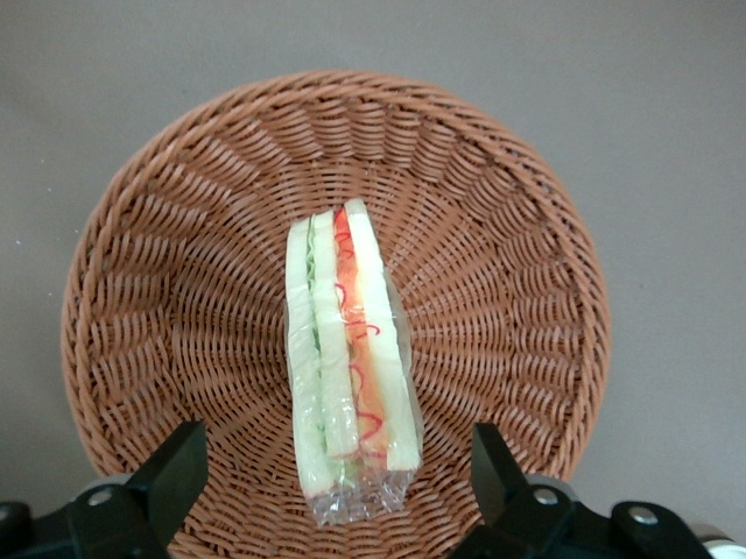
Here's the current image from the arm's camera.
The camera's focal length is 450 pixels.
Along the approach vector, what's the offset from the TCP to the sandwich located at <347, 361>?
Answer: The sandwich located at <347, 361>: 3.4cm.
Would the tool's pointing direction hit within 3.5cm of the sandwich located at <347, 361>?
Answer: yep
